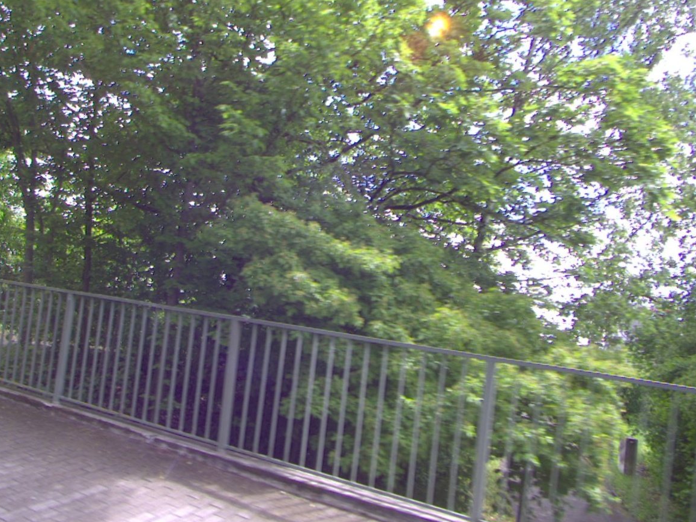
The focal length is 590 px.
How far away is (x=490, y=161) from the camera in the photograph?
6.12 metres

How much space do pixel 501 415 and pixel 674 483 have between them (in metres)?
14.8

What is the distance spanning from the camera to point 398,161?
7.82 metres

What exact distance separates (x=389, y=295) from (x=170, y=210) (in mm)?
2460

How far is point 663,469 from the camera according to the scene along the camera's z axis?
16.1 meters

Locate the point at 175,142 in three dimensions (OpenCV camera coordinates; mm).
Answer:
(-1822, -1203, 6098)

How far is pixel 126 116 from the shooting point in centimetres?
539

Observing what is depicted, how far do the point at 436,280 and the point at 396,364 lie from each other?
1.55m

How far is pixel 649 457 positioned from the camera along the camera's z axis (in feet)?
59.7

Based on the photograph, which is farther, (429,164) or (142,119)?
(429,164)

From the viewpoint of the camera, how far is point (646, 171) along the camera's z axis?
275 inches

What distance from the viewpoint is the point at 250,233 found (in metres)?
4.92

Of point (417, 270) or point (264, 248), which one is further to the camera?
point (417, 270)

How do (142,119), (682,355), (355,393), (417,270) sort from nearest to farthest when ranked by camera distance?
(142,119)
(355,393)
(417,270)
(682,355)

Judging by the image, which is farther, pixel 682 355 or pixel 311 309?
pixel 682 355

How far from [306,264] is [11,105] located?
457cm

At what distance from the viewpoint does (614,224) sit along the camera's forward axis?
11380mm

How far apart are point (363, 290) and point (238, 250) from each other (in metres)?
1.21

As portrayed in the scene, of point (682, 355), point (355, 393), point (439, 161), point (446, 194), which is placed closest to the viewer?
point (355, 393)

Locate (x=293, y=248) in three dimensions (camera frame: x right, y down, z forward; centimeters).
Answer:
(-48, -10, 516)

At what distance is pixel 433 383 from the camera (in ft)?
17.8

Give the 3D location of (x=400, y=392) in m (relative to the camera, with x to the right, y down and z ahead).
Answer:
(0.44, 1.10, 5.20)

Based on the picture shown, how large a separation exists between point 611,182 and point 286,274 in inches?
191
